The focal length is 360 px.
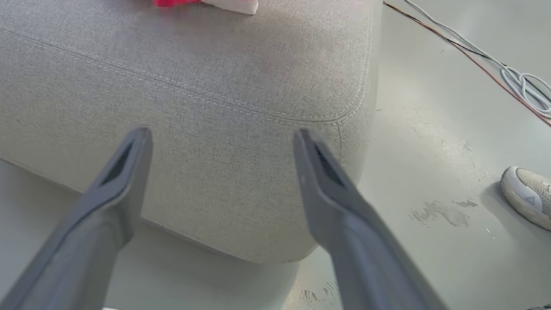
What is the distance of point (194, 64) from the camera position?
324mm

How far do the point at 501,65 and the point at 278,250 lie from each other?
106.5cm

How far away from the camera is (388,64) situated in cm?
102.8

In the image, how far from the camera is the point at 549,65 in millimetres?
1231

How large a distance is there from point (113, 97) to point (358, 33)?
286mm

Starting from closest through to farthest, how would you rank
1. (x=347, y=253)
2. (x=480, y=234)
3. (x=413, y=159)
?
(x=347, y=253) < (x=480, y=234) < (x=413, y=159)

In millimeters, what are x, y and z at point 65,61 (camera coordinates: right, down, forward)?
(-208, -92, 314)

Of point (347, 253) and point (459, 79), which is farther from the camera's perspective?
point (459, 79)

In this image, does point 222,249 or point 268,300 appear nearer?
point 222,249

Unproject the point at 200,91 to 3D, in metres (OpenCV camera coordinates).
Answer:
(-0.070, -0.059, 0.320)

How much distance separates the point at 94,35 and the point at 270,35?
0.584 feet

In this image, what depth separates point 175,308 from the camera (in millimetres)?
497

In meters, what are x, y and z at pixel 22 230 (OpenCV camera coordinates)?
(-0.385, 0.120, 0.493)

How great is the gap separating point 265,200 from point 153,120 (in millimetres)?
136

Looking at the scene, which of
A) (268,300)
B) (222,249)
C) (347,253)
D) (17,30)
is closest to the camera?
(347,253)

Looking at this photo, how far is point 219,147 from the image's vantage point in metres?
0.331

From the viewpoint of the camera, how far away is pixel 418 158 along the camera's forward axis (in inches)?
31.75

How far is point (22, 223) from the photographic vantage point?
0.499 meters

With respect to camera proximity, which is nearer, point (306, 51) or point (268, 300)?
point (306, 51)

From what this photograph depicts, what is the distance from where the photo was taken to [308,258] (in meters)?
0.600

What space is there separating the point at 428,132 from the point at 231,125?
668 millimetres

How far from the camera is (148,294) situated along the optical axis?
0.497 meters

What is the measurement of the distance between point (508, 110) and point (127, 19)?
39.63 inches
